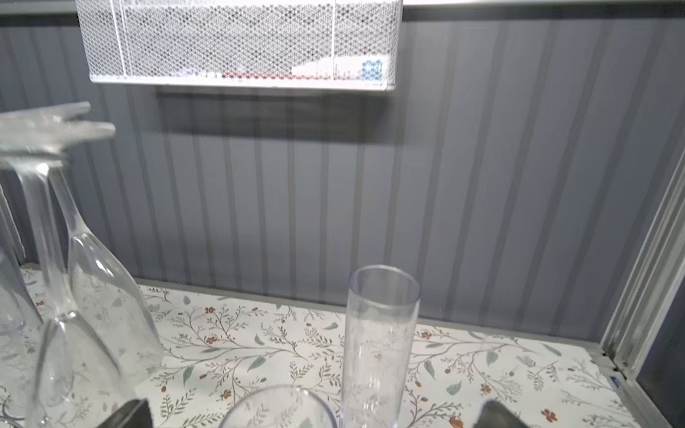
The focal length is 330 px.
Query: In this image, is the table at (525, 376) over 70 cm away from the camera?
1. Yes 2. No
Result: 2
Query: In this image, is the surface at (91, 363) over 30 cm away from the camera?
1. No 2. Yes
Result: 1
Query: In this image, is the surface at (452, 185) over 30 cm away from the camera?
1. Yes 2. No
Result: 1
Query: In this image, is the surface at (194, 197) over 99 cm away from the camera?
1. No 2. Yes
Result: 1
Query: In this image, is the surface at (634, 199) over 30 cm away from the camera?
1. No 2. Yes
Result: 2
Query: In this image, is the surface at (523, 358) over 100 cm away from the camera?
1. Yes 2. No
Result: 2
